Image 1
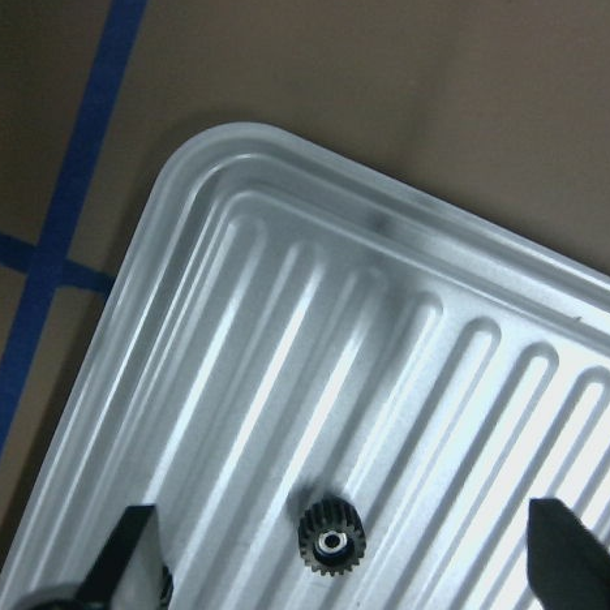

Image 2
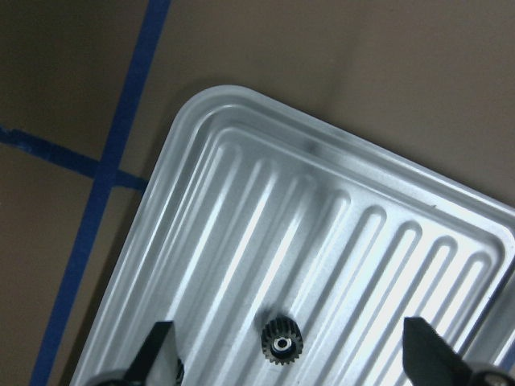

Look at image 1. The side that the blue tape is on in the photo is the left.
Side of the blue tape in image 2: left.
